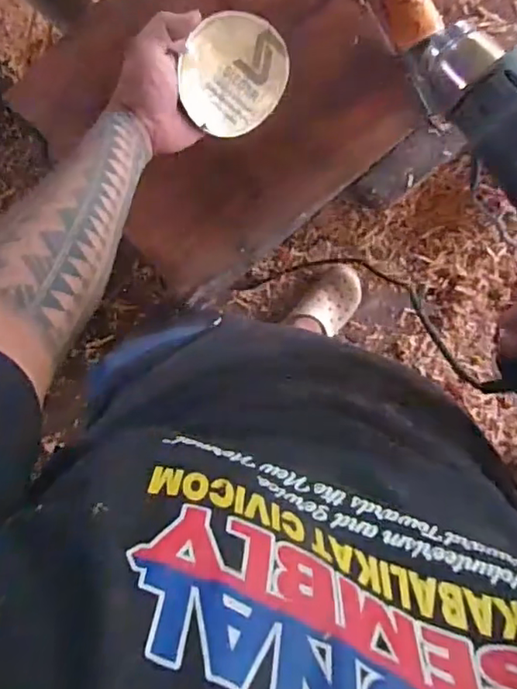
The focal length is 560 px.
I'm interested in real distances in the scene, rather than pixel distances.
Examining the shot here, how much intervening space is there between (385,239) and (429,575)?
1149 millimetres

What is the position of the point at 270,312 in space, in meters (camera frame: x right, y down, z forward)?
(0.022, -0.086, 1.344)

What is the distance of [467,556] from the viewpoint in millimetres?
256

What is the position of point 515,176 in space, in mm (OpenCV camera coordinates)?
(139, -95, 313)

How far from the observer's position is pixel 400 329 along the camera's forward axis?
4.572ft

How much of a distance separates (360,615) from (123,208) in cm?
34.0

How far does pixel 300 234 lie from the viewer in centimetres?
131.0

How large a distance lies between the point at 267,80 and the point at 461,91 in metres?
0.248

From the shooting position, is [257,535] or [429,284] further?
[429,284]

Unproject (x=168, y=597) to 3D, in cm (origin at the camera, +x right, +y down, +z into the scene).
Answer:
(-3.0, 7.6, 19.2)

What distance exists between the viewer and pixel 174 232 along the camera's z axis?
632 millimetres

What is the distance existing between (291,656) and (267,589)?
0.020 meters

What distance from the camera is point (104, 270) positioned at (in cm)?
41.9

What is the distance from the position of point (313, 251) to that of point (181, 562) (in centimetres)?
116.6

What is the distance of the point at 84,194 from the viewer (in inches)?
16.08

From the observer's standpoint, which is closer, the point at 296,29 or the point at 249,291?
the point at 296,29

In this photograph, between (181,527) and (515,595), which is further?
(515,595)

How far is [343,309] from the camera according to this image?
1.333m

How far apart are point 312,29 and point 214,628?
584 millimetres

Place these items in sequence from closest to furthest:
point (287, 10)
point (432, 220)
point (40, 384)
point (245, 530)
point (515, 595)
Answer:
point (245, 530) < point (515, 595) < point (40, 384) < point (287, 10) < point (432, 220)

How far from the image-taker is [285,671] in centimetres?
18.8

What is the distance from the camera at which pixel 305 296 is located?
1.337 meters

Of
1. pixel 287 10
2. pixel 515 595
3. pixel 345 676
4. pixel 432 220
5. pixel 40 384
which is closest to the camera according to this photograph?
pixel 345 676
